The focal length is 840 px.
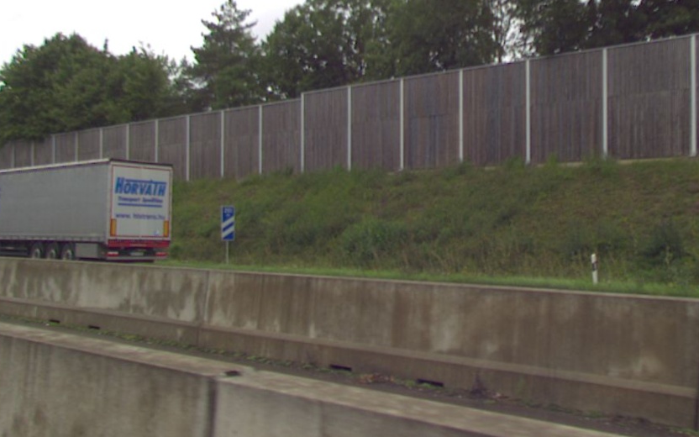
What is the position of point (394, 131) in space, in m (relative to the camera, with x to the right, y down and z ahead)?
(2.46, -4.52, 44.90)

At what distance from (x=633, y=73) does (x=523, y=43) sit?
688 centimetres

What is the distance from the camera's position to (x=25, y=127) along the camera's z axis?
254 feet

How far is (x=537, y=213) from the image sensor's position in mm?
33383

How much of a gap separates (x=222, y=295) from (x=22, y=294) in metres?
5.21

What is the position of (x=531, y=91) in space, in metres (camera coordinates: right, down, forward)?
(8.50, -5.78, 38.55)

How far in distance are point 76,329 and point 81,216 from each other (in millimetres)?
20697

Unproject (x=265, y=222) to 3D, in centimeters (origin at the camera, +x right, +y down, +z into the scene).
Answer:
(-438, 20, 4436)

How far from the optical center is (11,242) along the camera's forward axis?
3545 cm

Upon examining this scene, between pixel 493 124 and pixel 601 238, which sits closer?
pixel 601 238

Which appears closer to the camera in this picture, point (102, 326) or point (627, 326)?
point (627, 326)

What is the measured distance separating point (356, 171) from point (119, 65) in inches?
1259

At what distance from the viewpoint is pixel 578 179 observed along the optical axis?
34632mm

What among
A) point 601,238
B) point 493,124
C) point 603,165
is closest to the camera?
point 601,238

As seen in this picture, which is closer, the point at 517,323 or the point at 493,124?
the point at 517,323

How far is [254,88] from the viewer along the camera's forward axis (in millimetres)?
56953

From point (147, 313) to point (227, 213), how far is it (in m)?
36.7

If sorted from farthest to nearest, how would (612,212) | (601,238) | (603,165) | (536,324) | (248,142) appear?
1. (248,142)
2. (603,165)
3. (612,212)
4. (601,238)
5. (536,324)

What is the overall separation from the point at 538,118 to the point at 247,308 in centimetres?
3122

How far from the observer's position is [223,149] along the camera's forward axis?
183 feet

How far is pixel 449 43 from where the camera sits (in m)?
45.4

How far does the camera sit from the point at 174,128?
197 feet

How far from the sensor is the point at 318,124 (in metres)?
49.2
